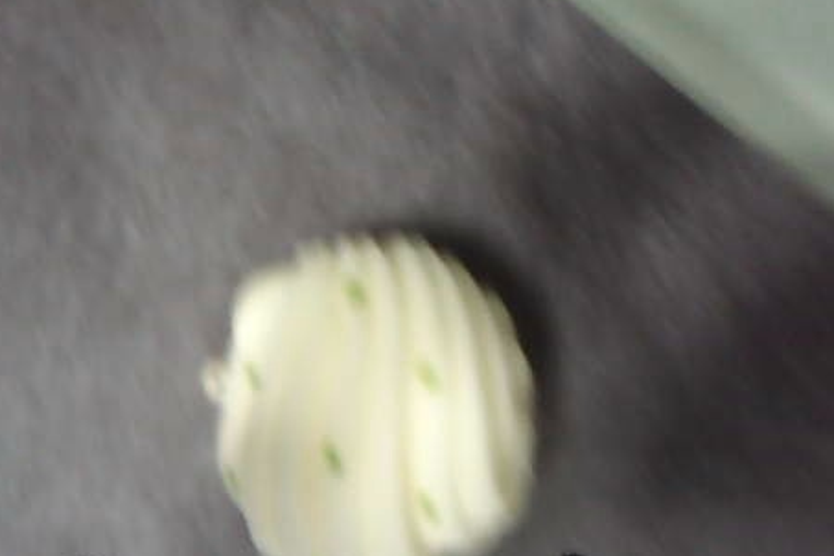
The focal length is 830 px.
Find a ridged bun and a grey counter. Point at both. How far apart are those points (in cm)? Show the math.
Ridged bun: at (376, 418), depth: about 12.8 cm
Grey counter: at (0, 190), depth: about 15.7 cm
Offset in the image plane: about 8.1 cm
Depth offset = 15.7 - 12.8 = 2.9 cm
Total distance = sqrt(offset in the image plane^2 + depth offset^2) = sqrt(8.1^2 + 2.9^2) = 8.6 cm
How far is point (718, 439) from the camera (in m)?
0.147
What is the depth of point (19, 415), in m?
0.162
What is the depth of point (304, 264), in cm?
13.8
